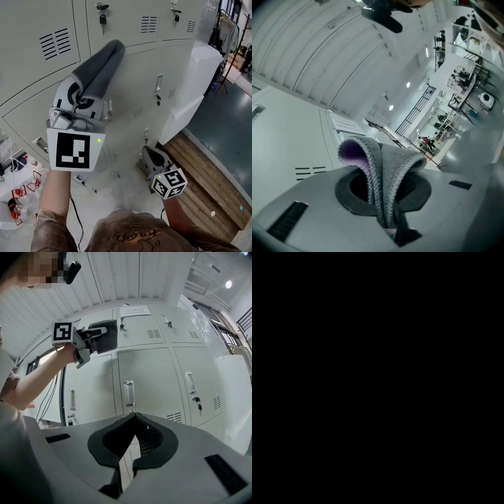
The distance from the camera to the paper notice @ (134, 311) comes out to 426mm.
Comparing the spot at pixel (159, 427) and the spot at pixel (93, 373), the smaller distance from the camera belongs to the spot at pixel (159, 427).
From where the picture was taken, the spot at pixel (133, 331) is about 379mm away.
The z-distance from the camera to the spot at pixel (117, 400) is 301mm.
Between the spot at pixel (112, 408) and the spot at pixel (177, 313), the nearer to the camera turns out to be the spot at pixel (112, 408).
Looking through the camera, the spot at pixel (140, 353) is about 339mm away.
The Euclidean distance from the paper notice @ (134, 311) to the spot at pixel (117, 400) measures 587mm.
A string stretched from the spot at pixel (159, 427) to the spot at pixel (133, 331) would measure 449mm.
